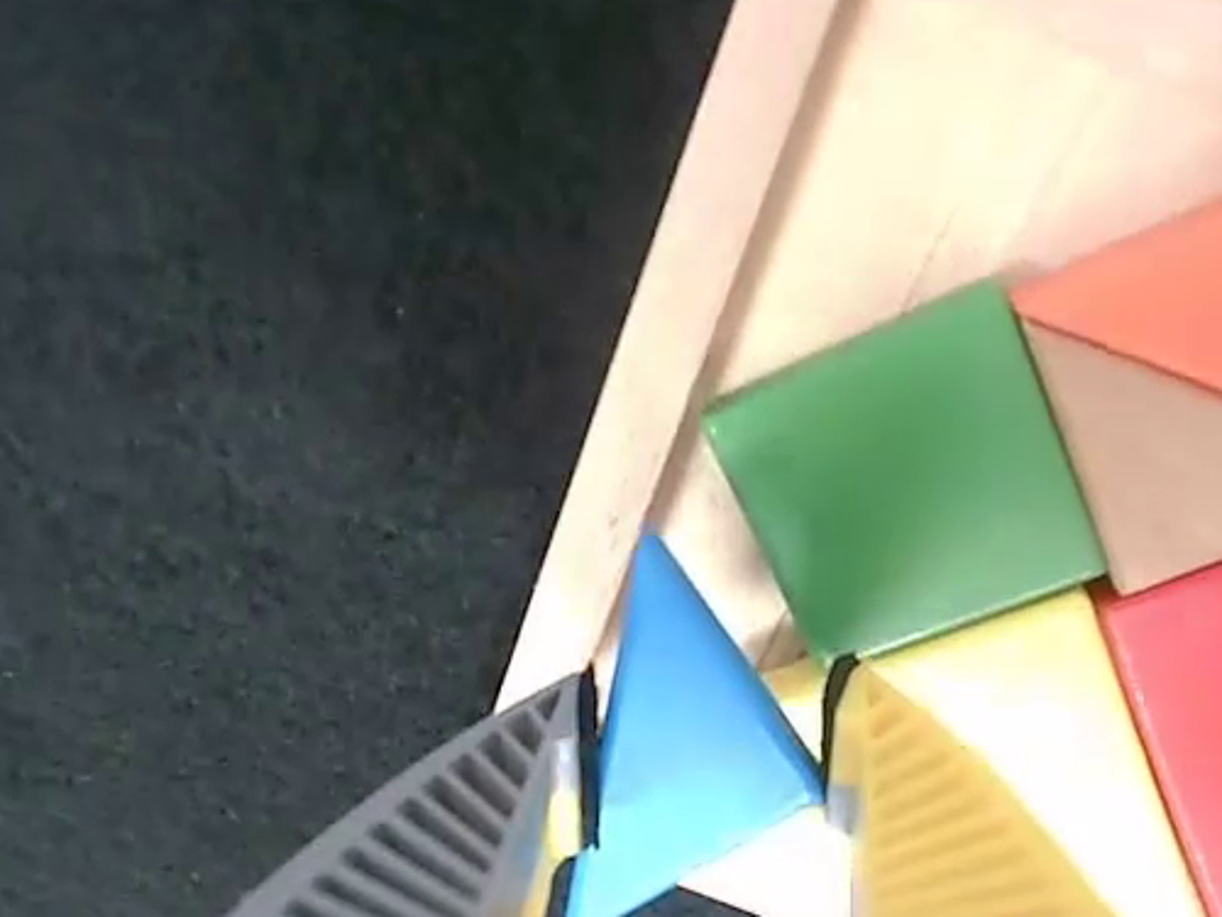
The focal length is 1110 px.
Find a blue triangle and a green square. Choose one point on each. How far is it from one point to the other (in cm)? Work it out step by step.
Blue triangle: at (707, 769), depth: about 11.3 cm
Green square: at (898, 465), depth: about 12.4 cm
Offset in the image plane: about 3.8 cm
Depth offset = 12.4 - 11.3 = 1.1 cm
Distance = sqrt(offset in the image plane^2 + depth offset^2) = sqrt(3.8^2 + 1.1^2) = 4.0 cm
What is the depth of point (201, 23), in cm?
12.1
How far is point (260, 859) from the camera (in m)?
0.165
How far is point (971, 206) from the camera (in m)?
0.116
